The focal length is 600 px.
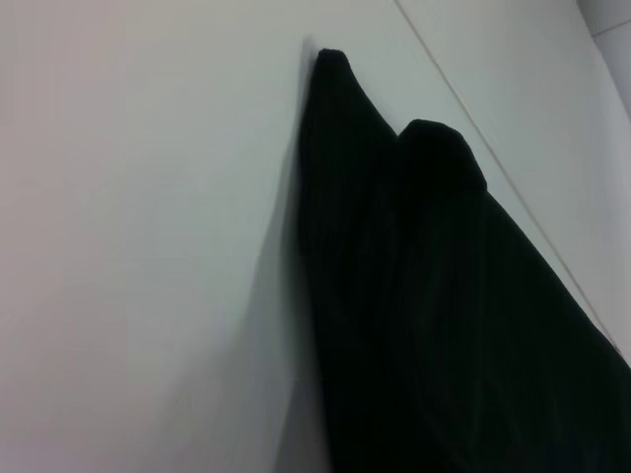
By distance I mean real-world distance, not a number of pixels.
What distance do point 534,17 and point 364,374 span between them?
0.542m

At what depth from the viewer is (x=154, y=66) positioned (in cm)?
18.5

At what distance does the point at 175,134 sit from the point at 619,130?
2.841 ft

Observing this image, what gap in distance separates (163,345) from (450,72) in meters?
0.296

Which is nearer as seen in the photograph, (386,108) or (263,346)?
(263,346)

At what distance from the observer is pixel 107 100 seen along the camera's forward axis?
168 millimetres

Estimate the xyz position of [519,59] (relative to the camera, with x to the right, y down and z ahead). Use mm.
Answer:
(187, -160, 539)

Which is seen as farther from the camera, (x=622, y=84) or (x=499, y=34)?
(x=622, y=84)

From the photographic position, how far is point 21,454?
0.127 metres

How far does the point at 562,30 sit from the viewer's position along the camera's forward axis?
72.9 cm

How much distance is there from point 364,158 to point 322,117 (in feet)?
0.094

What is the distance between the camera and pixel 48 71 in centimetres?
15.5

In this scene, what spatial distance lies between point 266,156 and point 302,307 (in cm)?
5.7

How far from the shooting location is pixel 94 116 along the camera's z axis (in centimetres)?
16.3

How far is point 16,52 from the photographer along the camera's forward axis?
0.149 meters

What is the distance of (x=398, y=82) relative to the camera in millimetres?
325

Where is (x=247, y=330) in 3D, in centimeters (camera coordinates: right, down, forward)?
(-1.9, 2.9, 18.9)

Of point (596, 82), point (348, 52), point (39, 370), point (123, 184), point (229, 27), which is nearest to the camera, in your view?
point (39, 370)

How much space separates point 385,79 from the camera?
1.025 ft

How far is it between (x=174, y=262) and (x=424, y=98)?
224mm

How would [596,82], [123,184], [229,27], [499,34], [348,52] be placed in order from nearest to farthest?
[123,184]
[229,27]
[348,52]
[499,34]
[596,82]

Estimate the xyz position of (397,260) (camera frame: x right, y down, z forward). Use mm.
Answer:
(38, 9, 254)

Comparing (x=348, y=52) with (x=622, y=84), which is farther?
(x=622, y=84)
